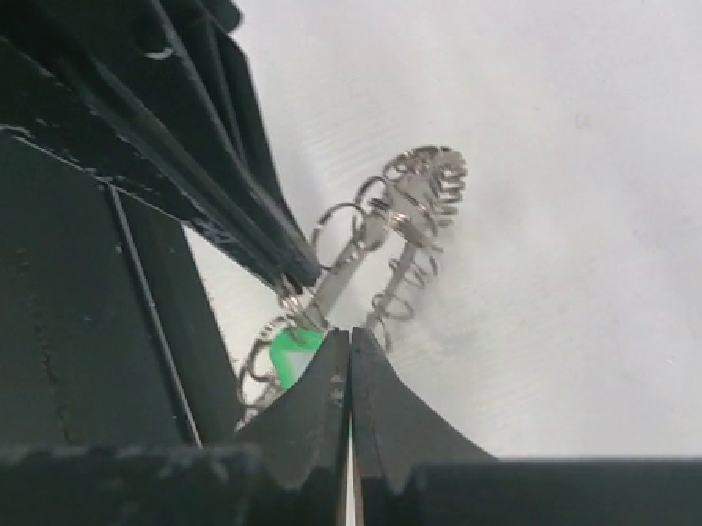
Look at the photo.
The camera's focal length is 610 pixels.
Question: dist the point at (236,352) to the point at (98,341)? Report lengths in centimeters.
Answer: 8.0 cm

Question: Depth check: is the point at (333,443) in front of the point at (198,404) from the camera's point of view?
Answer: yep

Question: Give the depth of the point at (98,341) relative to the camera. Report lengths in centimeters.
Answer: 34.4 cm

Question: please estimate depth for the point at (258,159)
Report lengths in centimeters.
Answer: 18.6 cm

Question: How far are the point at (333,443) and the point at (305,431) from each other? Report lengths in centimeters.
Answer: 0.5 cm

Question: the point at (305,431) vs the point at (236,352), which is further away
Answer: the point at (236,352)

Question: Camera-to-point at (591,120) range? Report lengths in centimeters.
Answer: 33.4 cm

